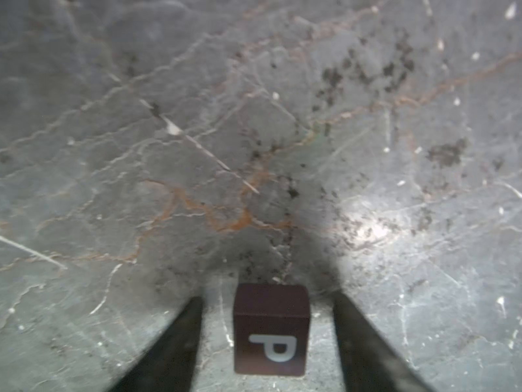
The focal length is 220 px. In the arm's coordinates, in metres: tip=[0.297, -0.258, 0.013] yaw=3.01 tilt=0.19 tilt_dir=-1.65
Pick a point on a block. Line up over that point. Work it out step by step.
Block: pixel (271, 308)
Spot straight below the gripper: (268, 311)
Gap right in the picture ≈ 0.001 m
Gap up in the picture ≈ 0.011 m
Picture right, in the arm's axes = (cos(yaw), sin(yaw)) = (cos(3.01), sin(3.01)) = (-0.991, 0.131)
Picture up, in the arm's axes = (-sin(yaw), cos(yaw)) = (-0.131, -0.991)
Move = gap right × picture right + gap up × picture up = 0.001 × (-0.991, 0.131) + 0.011 × (-0.131, -0.991) = (-0.002, -0.011) m
Target = tip + move = (0.297, -0.258) + (-0.002, -0.011) = (0.295, -0.269) m
Distance to move = √((-0.002)² + (-0.011)²) = 0.011 m
Lined up before the move (within 0.02 m)? 0.011 < 0.02, so yes
